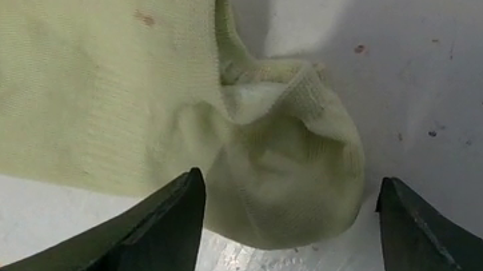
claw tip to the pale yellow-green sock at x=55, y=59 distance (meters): 0.087
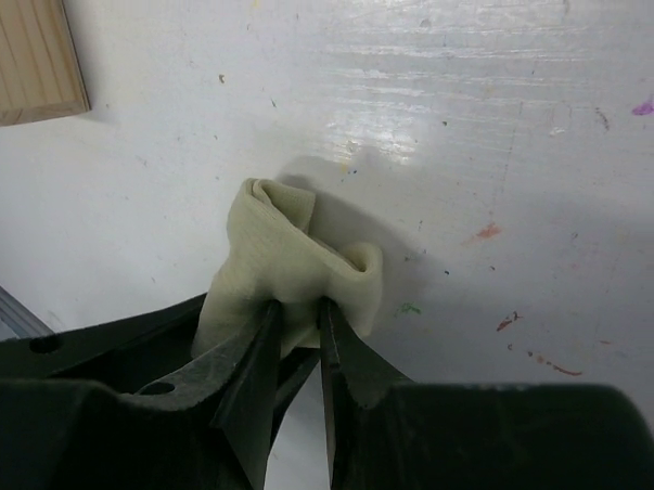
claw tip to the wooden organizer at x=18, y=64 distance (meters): 0.167
